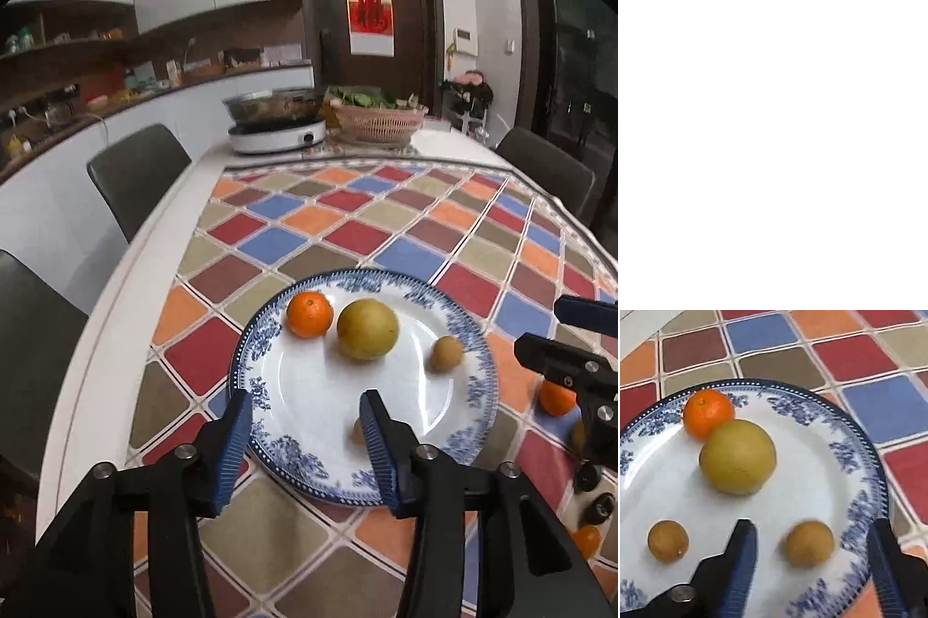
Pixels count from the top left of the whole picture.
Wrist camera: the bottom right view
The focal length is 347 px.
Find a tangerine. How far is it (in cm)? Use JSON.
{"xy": [707, 413], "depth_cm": 24.0}
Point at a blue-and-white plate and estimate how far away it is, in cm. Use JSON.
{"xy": [857, 453], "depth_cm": 24.2}
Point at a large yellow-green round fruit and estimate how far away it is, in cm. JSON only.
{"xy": [738, 456], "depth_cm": 20.6}
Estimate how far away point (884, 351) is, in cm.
34.1
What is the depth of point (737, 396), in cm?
28.1
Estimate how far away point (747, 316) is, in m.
0.386
